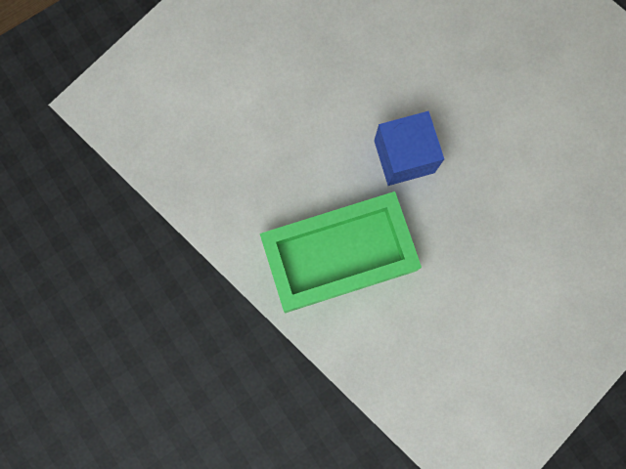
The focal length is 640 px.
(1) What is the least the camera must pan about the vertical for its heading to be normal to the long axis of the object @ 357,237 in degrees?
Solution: 18
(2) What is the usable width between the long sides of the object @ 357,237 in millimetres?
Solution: 29
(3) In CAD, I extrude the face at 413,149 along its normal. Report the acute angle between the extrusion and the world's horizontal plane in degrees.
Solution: 90
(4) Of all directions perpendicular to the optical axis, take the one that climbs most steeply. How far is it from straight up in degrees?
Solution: 80
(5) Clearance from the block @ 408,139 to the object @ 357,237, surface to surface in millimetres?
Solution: 8
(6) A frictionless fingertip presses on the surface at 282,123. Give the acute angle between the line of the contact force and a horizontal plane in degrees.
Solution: 90
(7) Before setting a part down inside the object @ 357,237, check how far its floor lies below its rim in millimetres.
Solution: 11
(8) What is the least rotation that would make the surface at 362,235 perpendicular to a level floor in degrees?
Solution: 90
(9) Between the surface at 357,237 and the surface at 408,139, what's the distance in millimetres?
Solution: 59
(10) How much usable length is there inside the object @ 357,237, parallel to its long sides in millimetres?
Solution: 62
